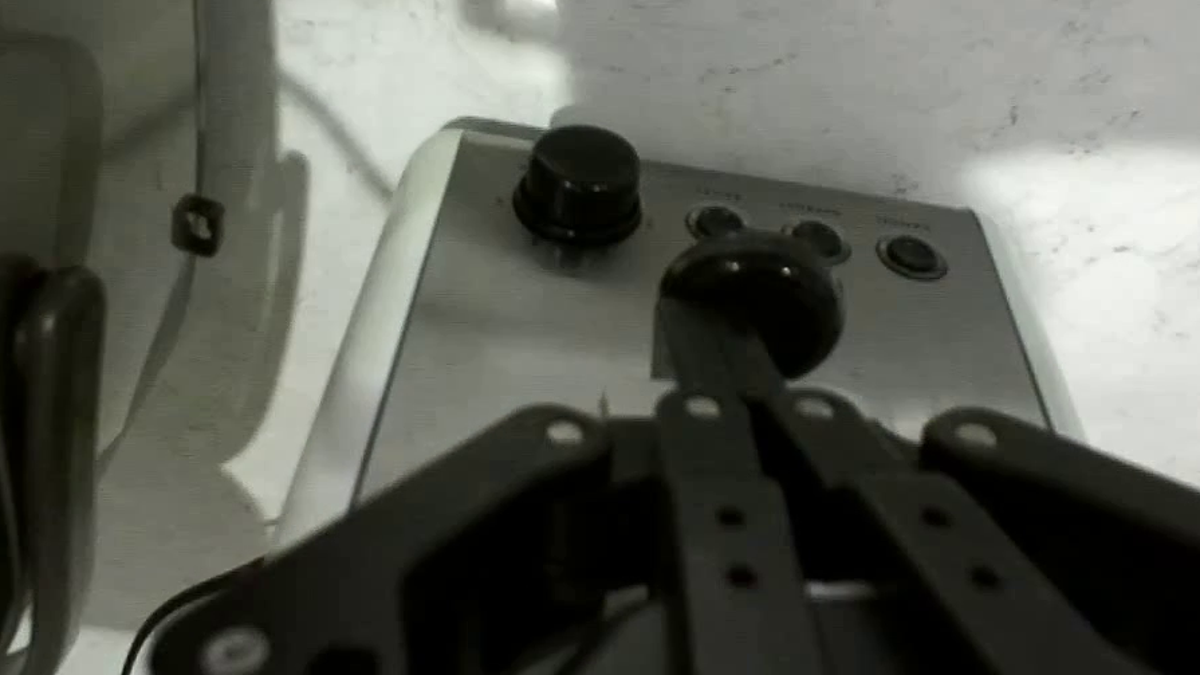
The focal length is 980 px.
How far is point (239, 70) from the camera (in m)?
0.275
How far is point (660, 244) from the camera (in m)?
0.223
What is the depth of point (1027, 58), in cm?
24.5
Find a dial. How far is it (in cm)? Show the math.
Location: (581, 180)
Opposite edges: (577, 125), (577, 248)
Size in the image = 248 - 125 = 123 px
Physical size: about 2.9 cm
Distance = focal length * physical size / size in the image = 980 * 2.9 / 123 = 23.1 cm
